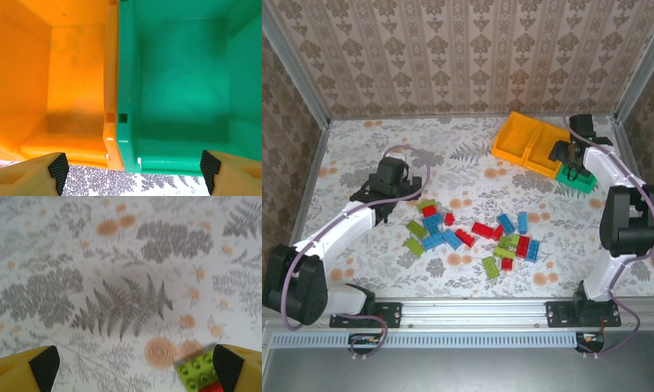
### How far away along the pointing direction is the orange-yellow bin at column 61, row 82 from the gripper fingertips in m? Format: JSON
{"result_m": 0.125}

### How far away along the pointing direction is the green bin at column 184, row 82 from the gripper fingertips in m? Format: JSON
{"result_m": 0.105}

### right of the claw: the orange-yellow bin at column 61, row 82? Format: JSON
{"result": false}

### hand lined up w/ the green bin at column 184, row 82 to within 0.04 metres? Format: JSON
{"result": false}

